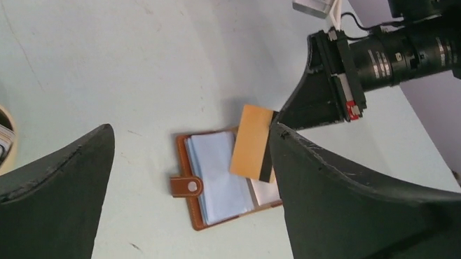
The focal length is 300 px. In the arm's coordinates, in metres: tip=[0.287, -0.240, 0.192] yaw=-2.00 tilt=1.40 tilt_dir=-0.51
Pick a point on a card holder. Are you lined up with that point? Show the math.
Card holder: pixel (186, 183)
Going straight down, the gripper lands at: (112, 193)
Gap right in the image: about 0.071 m
Gap up in the image: about 0.013 m
Image right, in the arm's axes = (cos(yaw), sin(yaw)) = (cos(-2.00), sin(-2.00)) = (-0.416, -0.909)
Image up, in the arm's axes = (-sin(yaw), cos(yaw)) = (0.909, -0.416)
Move = gap right * image right + gap up * image up = 0.071 * (-0.416, -0.909) + 0.013 * (0.909, -0.416) = (-0.018, -0.070) m
Goal = tip + move = (0.287, -0.240) + (-0.018, -0.070) = (0.269, -0.310) m
Distance to move = sqrt((-0.018)^2 + (-0.070)^2) = 0.072 m
Lined up (within 0.02 m)? 0.072 >= 0.02, so no
